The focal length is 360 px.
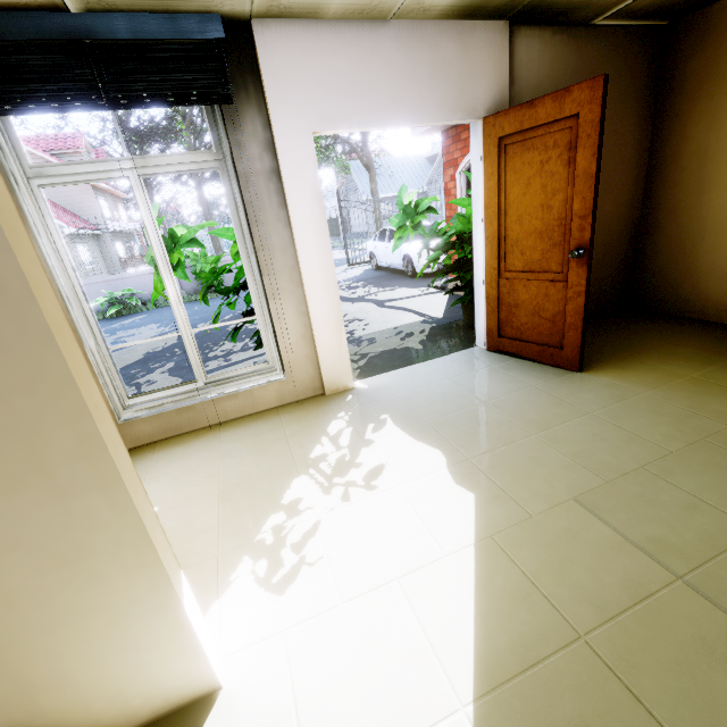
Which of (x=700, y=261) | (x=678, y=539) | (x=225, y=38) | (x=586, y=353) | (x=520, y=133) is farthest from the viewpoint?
(x=700, y=261)

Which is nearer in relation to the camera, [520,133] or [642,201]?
[520,133]

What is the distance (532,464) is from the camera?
2.14 m

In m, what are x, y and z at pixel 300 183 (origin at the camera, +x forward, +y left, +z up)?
(2.76, 0.48, 1.37)

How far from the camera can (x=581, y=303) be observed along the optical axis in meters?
2.90

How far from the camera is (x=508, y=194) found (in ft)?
10.3

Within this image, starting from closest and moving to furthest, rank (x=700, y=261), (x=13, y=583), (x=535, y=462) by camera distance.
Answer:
(x=13, y=583), (x=535, y=462), (x=700, y=261)

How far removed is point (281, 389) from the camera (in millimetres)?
3252

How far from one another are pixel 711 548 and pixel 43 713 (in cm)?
246

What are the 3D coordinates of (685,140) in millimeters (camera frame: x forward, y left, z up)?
(3547, -3142, 2178)

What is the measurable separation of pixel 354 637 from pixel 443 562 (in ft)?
1.59

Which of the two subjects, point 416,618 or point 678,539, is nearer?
point 416,618

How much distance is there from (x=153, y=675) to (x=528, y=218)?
3.57m

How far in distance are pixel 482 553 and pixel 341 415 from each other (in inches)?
62.8

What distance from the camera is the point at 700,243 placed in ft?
12.0

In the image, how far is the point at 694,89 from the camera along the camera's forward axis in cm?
339

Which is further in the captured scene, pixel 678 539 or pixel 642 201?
pixel 642 201

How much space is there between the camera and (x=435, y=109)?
9.64 ft

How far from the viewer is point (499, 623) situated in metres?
1.37

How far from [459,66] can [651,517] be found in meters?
3.37

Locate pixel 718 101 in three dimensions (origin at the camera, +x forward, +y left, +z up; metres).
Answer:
(3.26, -3.18, 2.35)

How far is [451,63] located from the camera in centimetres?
287

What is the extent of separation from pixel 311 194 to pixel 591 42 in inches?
116
